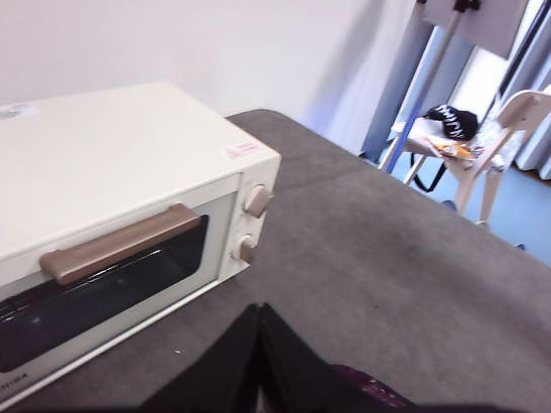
Operator: Please estimate how far the oven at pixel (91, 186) lies ahead of the gripper tips along its pointing axis. Report lengths in meters. A rough figure will do.
Robot: around 0.28 m
Operator: teleop check: sideways distance from claw to the oven? Report lengths in meters. A rough figure will do.
Robot: 0.14 m left
